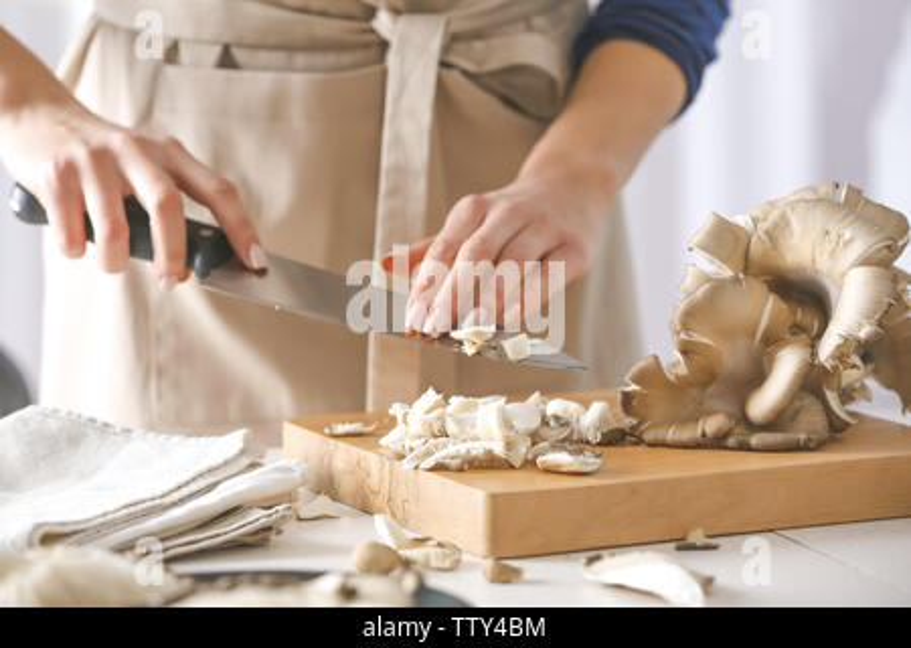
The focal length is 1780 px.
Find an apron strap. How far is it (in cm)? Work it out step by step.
Location: (403, 185)
Edge pixels: (383, 408), (416, 15)
Size in the image = √((416 − 383)² + (408 − 15)²) = 394 px
Physical size ≈ 25.3 cm
Depth = focal length × physical size / size in the image = 1780 × 25.3 / 394 = 114.3 cm
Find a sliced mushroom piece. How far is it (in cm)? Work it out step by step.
Location: (650, 576)
Edge pixels: (588, 561), (707, 588)
Size in the image = √((707 − 588)² + (588 − 561)²) = 122 px
Physical size ≈ 5.2 cm
Depth = focal length × physical size / size in the image = 1780 × 5.2 / 122 = 75.9 cm
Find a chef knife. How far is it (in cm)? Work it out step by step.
Location: (278, 278)
Edge pixels: (11, 197), (582, 367)
Size in the image = √((582 − 11)² + (367 − 197)²) = 596 px
Physical size ≈ 33.1 cm
Depth = focal length × physical size / size in the image = 1780 × 33.1 / 596 = 98.9 cm
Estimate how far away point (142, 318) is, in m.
1.173
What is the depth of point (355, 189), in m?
1.170
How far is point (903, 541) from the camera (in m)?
0.840
